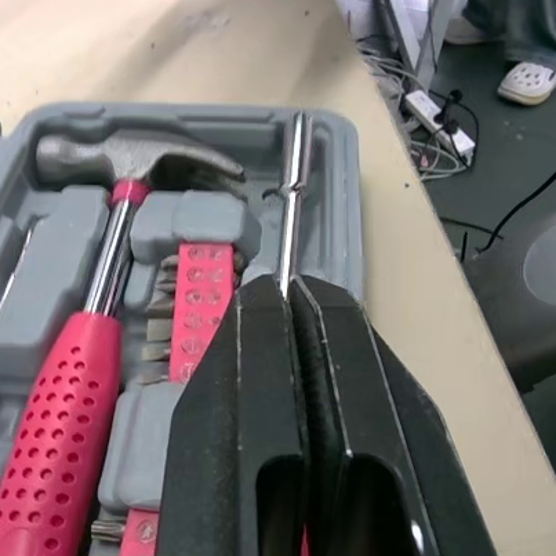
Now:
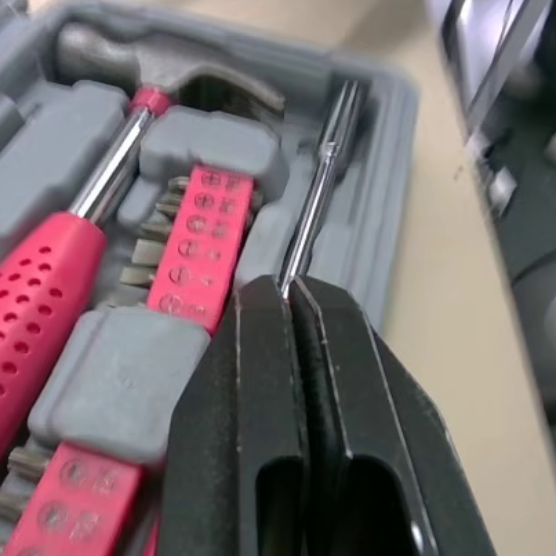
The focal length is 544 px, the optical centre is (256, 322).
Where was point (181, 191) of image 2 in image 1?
[173, 268]
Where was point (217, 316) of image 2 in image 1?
hidden
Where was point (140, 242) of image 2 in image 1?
[150, 322]
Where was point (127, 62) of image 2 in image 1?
[100, 161]
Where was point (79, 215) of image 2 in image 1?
[94, 311]
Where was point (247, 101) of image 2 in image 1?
[210, 172]
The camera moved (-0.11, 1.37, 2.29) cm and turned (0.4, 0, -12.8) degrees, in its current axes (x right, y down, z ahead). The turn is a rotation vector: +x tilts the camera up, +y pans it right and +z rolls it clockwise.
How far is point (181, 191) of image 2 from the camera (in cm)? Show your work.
Match in image 1: (173, 268)
Lens distortion: small
Corrected for the turn = (173, 268) rotated by (-0.4, 0, 12.8) degrees = (187, 255)
Shift in y = 255 - 191 = 64 px
Pixels from centre = 255 - 322 = -67 px
Depth = (focal length * move down - pixels from centre * move ahead) / shift = (544 * 1.37 - (-67) * 2.29) / 64 = (745.28 - (-153.43)) / 64 = 898.71 / 64 = 14.0 cm
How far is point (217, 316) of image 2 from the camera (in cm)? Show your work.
Match in image 1: hidden, so can't triangulate
Estimated depth ~ 11.4 cm
